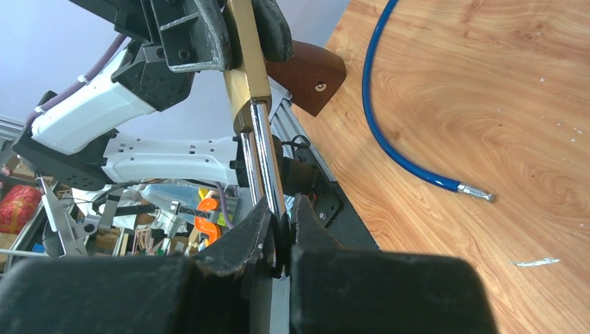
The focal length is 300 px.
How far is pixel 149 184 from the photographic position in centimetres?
97.1

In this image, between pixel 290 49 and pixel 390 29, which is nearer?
pixel 290 49

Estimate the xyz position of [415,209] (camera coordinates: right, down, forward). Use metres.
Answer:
(0.141, 0.051, 0.340)

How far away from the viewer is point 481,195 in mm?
276

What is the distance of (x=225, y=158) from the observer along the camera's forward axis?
17.36 inches

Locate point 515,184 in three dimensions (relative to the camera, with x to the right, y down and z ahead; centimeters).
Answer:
(19.7, 1.7, 26.0)

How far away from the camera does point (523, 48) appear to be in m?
0.288

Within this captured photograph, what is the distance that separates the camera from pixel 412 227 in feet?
1.098

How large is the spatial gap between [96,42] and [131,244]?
404.1cm

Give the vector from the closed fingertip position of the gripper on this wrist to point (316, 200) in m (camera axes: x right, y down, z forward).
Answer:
(0.047, 0.040, 0.344)

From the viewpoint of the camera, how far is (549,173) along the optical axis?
0.241m

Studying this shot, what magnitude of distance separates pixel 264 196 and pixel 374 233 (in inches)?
11.25

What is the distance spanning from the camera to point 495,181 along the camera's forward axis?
0.275m

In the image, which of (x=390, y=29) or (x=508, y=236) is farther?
(x=390, y=29)

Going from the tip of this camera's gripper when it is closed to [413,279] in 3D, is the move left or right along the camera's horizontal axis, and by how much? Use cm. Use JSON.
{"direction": "right", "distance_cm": 1.9}

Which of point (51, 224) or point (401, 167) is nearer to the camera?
point (401, 167)

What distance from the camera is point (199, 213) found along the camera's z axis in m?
0.787

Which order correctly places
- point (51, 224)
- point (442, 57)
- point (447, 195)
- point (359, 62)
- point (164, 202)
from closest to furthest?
point (447, 195) → point (442, 57) → point (359, 62) → point (51, 224) → point (164, 202)

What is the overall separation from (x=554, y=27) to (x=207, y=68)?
1.038ft

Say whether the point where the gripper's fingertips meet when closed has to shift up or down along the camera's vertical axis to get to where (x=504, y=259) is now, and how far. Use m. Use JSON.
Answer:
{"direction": "down", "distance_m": 0.061}

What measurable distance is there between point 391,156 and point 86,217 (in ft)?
2.614

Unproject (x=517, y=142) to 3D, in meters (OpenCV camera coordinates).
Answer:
(0.205, -0.021, 0.268)

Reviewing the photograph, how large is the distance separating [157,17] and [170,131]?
2.005ft

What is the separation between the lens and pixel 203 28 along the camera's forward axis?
0.137 metres

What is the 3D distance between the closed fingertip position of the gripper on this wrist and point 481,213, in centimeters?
22.5

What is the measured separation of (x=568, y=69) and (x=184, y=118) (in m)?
0.683

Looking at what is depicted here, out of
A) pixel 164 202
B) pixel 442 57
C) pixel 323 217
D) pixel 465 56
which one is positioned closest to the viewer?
pixel 465 56
